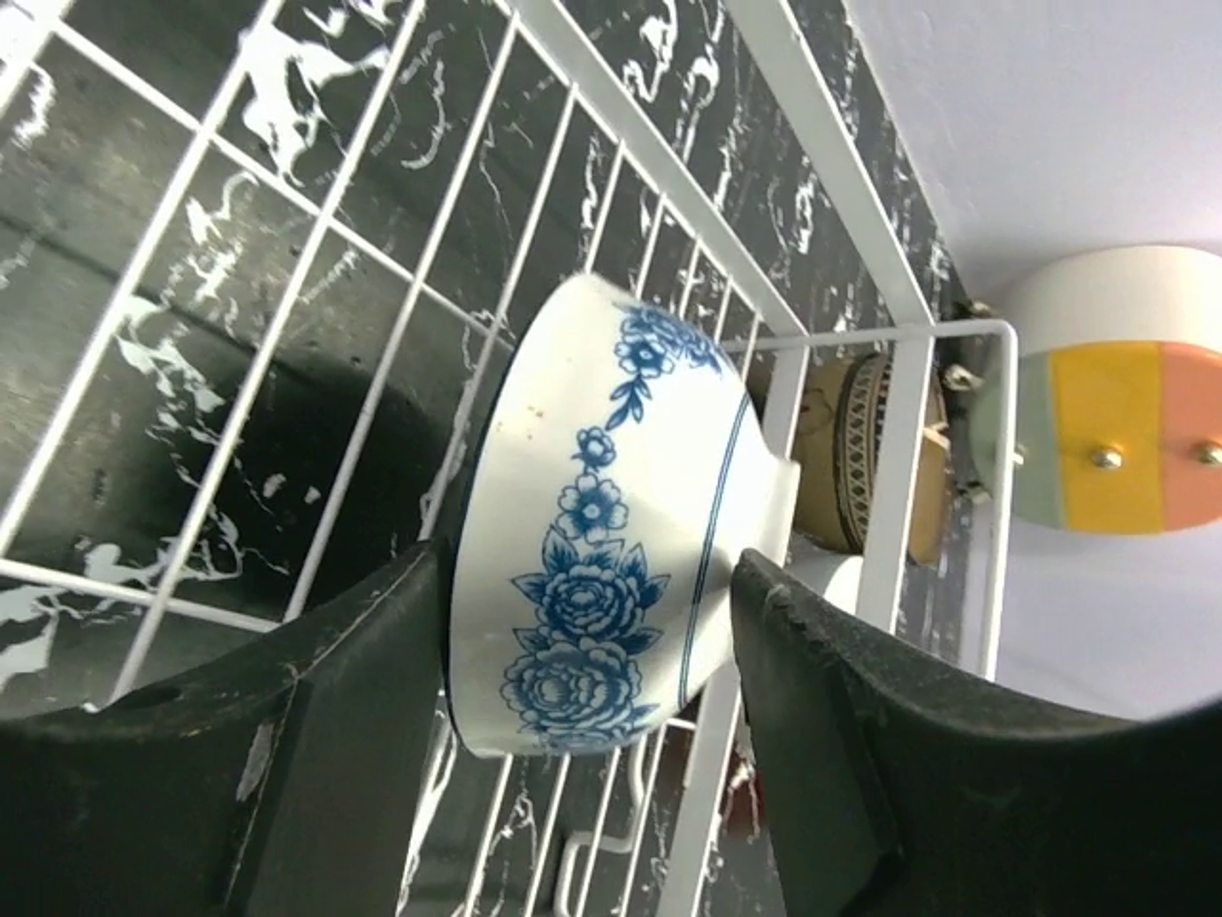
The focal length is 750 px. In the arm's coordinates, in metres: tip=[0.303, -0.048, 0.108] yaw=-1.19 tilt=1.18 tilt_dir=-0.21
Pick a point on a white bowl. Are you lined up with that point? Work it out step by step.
White bowl: at (625, 486)
Going straight down, the gripper lands at: (588, 558)
Error right in the picture ≈ -0.012 m (measured parallel to the ground, though from here the point appears right of the landing spot)
Error up in the picture ≈ 0.015 m
Picture right, in the arm's axes = (cos(yaw), sin(yaw)) = (cos(-1.19), sin(-1.19)) = (0.372, -0.928)
Picture up, in the arm's axes = (-sin(yaw), cos(yaw)) = (0.928, 0.372)
Move = error right × picture right + error up × picture up = -0.012 × (0.372, -0.928) + 0.015 × (0.928, 0.372) = (0.009, 0.017) m
Target = tip + move = (0.303, -0.048) + (0.009, 0.017) = (0.312, -0.031) m
Length of the move = √(0.009² + 0.017²) = 0.019 m
Lined up (within 0.02 m)? 0.019 < 0.02, so yes
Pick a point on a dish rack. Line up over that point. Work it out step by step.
Dish rack: at (711, 759)
Going straight down, the gripper lands at: (588, 558)
Error right in the picture ≈ 0.130 m
Error up in the picture ≈ -0.090 m
Picture right, in the arm's axes = (cos(yaw), sin(yaw)) = (cos(-1.19), sin(-1.19)) = (0.372, -0.928)
Picture up, in the arm's axes = (-sin(yaw), cos(yaw)) = (0.928, 0.372)
Move = error right × picture right + error up × picture up = 0.130 × (0.372, -0.928) + (-0.090) × (0.928, 0.372) = (-0.035, -0.154) m
Target = tip + move = (0.303, -0.048) + (-0.035, -0.154) = (0.268, -0.202) m
Length of the move = √((-0.035)² + (-0.154)²) = 0.158 m
Already lined up (within 0.02 m)? 0.158 ≥ 0.02, so no
